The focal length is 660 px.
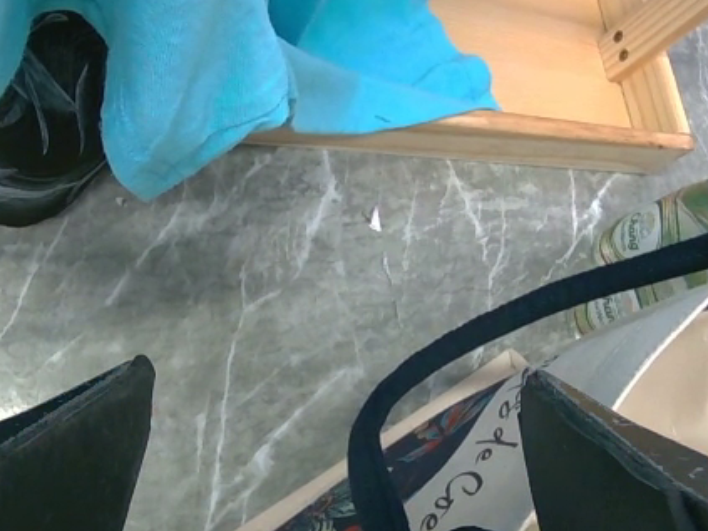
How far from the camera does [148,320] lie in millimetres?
392

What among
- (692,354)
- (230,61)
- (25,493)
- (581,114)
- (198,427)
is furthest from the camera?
(581,114)

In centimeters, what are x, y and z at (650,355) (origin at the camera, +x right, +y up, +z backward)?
(9.2, -2.8, -20.1)

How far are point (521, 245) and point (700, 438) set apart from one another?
0.223m

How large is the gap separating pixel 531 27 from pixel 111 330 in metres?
0.474

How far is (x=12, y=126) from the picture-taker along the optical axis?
0.240m

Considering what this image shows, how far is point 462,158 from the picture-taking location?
54.0cm

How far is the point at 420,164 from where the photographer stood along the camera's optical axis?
0.522m

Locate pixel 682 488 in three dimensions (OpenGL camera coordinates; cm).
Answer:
(4.0, -2.7, -7.7)

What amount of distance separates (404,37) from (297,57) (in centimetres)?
24.4

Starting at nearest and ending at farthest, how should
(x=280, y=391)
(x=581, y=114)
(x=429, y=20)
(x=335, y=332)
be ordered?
(x=280, y=391), (x=335, y=332), (x=429, y=20), (x=581, y=114)

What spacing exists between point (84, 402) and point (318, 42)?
0.428m

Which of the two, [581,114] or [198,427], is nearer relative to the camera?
[198,427]

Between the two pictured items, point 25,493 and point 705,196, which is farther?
point 705,196

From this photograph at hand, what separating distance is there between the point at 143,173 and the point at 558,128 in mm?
383

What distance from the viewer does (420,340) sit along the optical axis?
47.1cm

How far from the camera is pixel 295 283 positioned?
0.442 m

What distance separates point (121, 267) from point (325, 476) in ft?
0.589

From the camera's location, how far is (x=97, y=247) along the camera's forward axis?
1.288 feet

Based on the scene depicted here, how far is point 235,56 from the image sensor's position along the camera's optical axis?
0.721ft

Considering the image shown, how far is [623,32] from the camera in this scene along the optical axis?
63.7cm

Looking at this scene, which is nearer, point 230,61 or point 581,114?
point 230,61

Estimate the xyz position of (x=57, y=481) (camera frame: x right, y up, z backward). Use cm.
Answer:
(-4.7, -3.5, -10.3)
